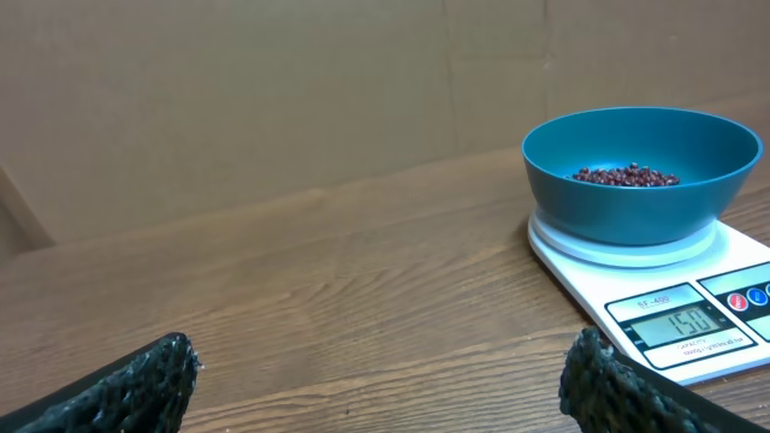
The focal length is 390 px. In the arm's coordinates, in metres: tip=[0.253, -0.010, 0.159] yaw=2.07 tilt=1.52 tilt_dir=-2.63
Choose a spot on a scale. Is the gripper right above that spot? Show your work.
Scale: pixel (675, 296)
Going straight down, the gripper lands: below the image
Gap right in the image ~ 0.184 m
Gap up in the image ~ 0.148 m
Image right, in the arm's axes = (cos(yaw), sin(yaw)) = (cos(2.07), sin(2.07)) = (-0.479, 0.878)
Image up, in the arm's axes = (-sin(yaw), cos(yaw)) = (-0.878, -0.479)
Move = gap right * image right + gap up * image up = 0.184 * (-0.479, 0.878) + 0.148 * (-0.878, -0.479) = (-0.218, 0.091) m
Goal = tip + move = (0.253, -0.010) + (-0.218, 0.091) = (0.035, 0.081) m
Distance to move = sqrt((-0.218)**2 + 0.091**2) = 0.236 m
Lined up (within 0.02 m)? 0.236 >= 0.02, so no
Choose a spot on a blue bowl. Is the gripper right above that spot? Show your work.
Blue bowl: pixel (693, 144)
Going straight down, the gripper lands: below the image
Gap right in the image ~ 0.263 m
Gap up in the image ~ 0.268 m
Image right, in the arm's axes = (cos(yaw), sin(yaw)) = (cos(2.07), sin(2.07)) = (-0.479, 0.878)
Image up, in the arm's axes = (-sin(yaw), cos(yaw)) = (-0.878, -0.479)
Move = gap right * image right + gap up * image up = 0.263 * (-0.479, 0.878) + 0.268 * (-0.878, -0.479) = (-0.361, 0.103) m
Goal = tip + move = (0.253, -0.010) + (-0.361, 0.103) = (-0.108, 0.093) m
Distance to move = sqrt((-0.361)**2 + 0.103**2) = 0.375 m
Lined up (within 0.02 m)? 0.375 >= 0.02, so no
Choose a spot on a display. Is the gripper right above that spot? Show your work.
Display: pixel (688, 322)
Going straight down, the gripper lands: below the image
Gap right in the image ~ 0.181 m
Gap up in the image ~ 0.127 m
Image right, in the arm's axes = (cos(yaw), sin(yaw)) = (cos(2.07), sin(2.07)) = (-0.479, 0.878)
Image up, in the arm's axes = (-sin(yaw), cos(yaw)) = (-0.878, -0.479)
Move = gap right * image right + gap up * image up = 0.181 * (-0.479, 0.878) + 0.127 * (-0.878, -0.479) = (-0.198, 0.098) m
Goal = tip + move = (0.253, -0.010) + (-0.198, 0.098) = (0.055, 0.088) m
Distance to move = sqrt((-0.198)**2 + 0.098**2) = 0.221 m
Lined up (within 0.02 m)? 0.221 >= 0.02, so no
